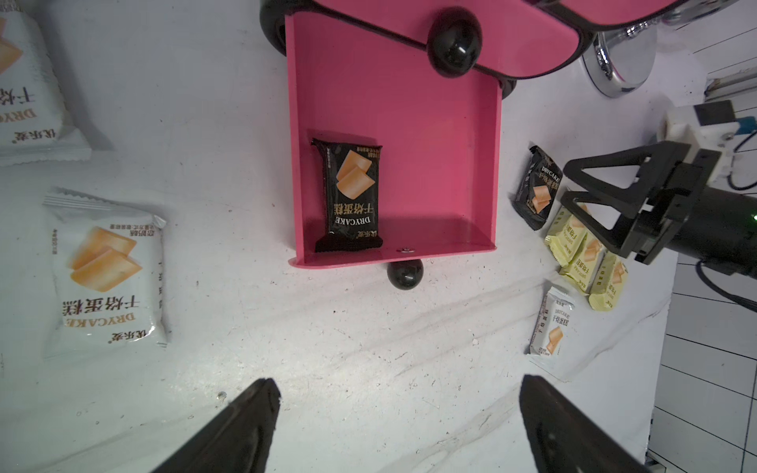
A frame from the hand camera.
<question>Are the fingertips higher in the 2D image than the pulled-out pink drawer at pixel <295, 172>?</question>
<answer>no</answer>
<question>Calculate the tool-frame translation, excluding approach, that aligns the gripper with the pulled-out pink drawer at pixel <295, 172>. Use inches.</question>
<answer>2.2 left, 1.9 up</answer>
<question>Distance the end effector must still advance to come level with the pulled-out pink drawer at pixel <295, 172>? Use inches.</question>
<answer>4.0</answer>
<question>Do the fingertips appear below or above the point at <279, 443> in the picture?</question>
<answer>above</answer>
